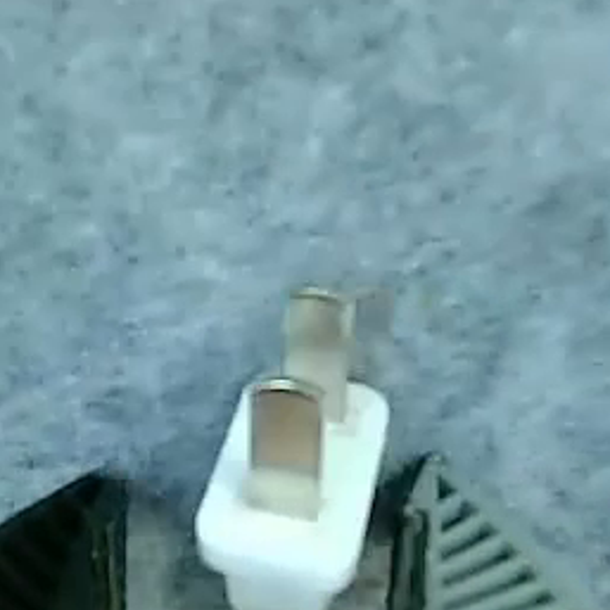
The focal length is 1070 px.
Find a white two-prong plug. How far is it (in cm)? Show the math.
Location: (286, 511)
Opposite edges: (212, 472), (364, 527)
Size in pixels = √((364 - 212)² + (527 - 472)²) = 162 px
Real size ≈ 1.7 cm
Depth = focal length · real size / size in pixels = 1070 · 1.7 / 162 = 11.2 cm
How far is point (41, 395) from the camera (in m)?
0.13
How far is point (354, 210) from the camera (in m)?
0.11
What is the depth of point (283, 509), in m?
0.11
